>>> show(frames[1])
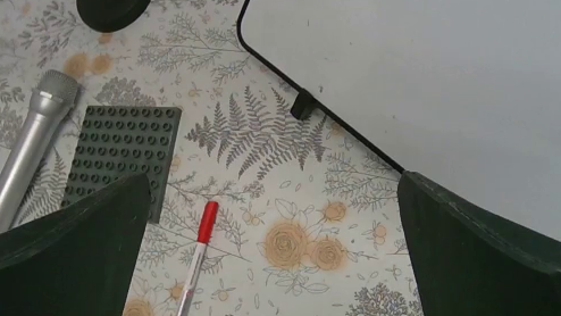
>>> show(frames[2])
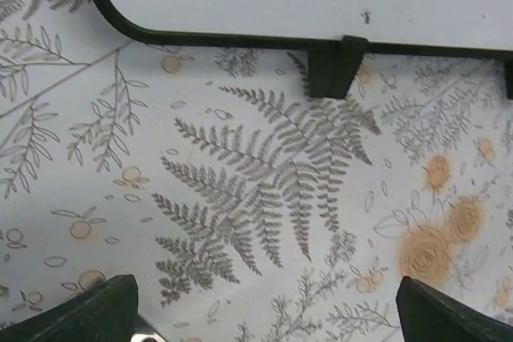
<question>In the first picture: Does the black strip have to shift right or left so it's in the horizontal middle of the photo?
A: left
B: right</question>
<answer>A</answer>
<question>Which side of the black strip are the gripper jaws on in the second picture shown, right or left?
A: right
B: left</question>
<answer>A</answer>
